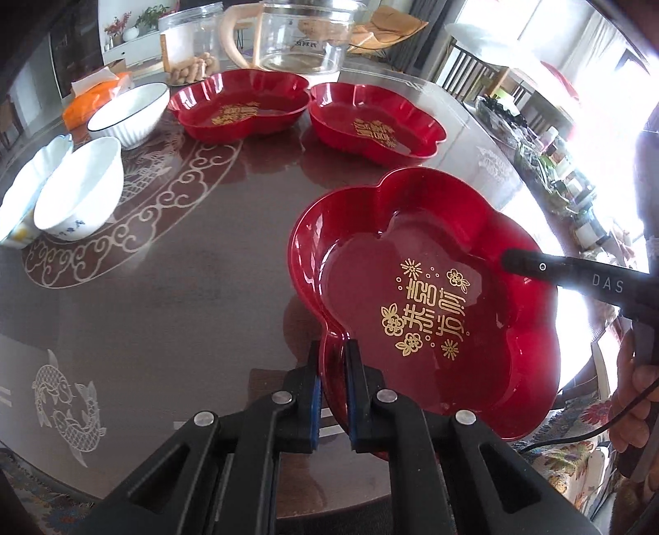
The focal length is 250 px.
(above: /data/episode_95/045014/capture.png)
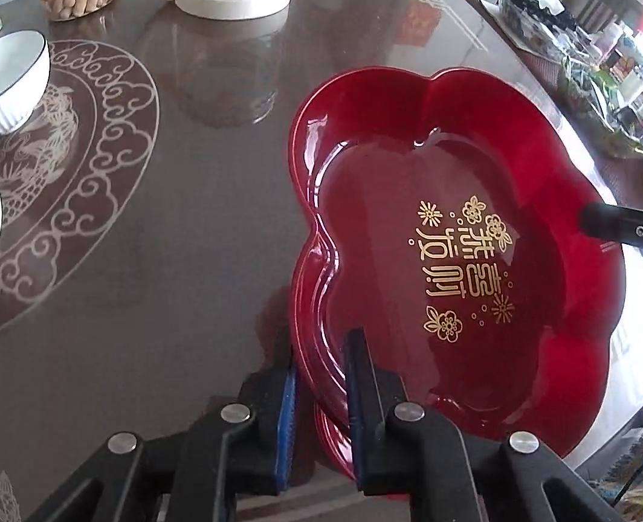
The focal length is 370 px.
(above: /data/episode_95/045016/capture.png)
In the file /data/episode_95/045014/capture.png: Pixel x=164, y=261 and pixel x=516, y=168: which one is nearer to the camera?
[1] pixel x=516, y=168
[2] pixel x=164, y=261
[2]
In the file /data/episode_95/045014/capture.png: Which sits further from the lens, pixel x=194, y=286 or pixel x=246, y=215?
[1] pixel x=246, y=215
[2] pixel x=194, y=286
[1]
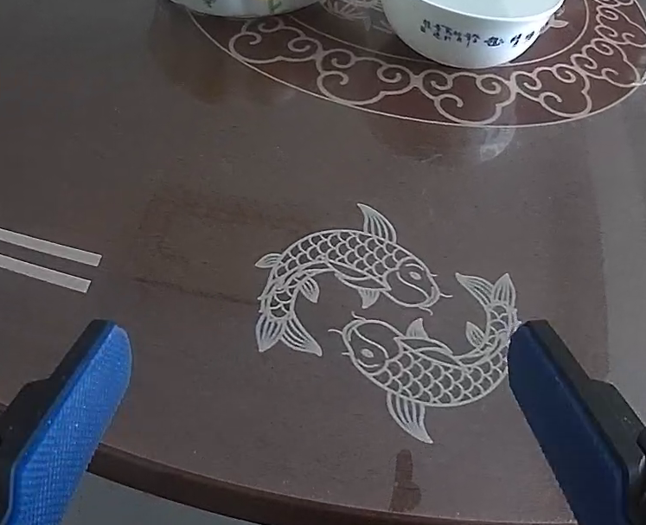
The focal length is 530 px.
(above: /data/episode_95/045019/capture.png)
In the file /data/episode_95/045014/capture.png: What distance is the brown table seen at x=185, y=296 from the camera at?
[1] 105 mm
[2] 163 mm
[2]
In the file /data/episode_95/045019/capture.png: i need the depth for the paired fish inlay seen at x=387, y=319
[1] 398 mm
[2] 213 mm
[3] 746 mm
[2]
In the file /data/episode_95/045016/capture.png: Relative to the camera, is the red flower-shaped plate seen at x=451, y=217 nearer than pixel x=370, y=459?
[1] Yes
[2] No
[2]
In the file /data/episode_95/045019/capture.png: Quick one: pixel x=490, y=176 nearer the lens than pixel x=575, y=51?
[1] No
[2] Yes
[2]
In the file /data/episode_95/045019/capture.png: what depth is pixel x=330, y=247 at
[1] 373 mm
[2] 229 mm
[2]
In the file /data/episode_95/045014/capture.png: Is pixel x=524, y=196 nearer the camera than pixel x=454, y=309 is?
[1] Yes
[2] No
[2]
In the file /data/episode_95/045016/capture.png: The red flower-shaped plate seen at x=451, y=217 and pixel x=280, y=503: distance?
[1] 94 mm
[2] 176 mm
[2]
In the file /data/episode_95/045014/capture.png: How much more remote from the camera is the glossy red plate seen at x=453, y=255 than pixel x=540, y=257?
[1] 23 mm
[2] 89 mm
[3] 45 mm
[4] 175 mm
[3]
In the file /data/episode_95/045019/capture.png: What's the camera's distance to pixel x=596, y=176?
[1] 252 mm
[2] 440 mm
[1]
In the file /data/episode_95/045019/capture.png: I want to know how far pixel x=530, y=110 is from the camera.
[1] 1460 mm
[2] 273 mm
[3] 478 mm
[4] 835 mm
[2]
